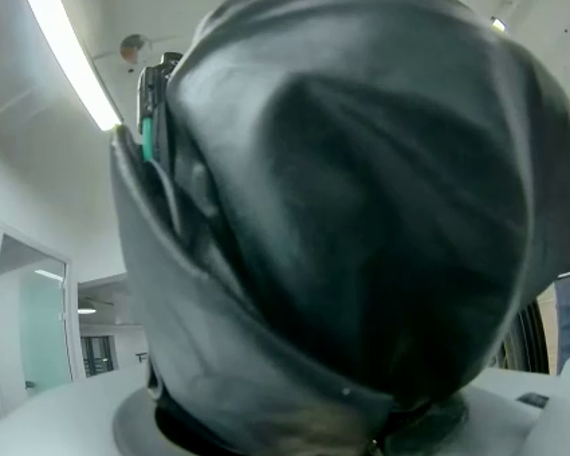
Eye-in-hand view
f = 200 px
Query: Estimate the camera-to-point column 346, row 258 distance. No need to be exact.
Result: 69 mm
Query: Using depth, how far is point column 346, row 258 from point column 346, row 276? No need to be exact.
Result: 7 mm
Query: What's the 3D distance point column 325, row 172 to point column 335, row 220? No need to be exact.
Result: 18 mm
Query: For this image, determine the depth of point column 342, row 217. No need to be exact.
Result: 69 mm
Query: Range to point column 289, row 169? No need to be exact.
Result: 72 mm
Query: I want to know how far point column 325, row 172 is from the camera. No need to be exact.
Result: 71 mm
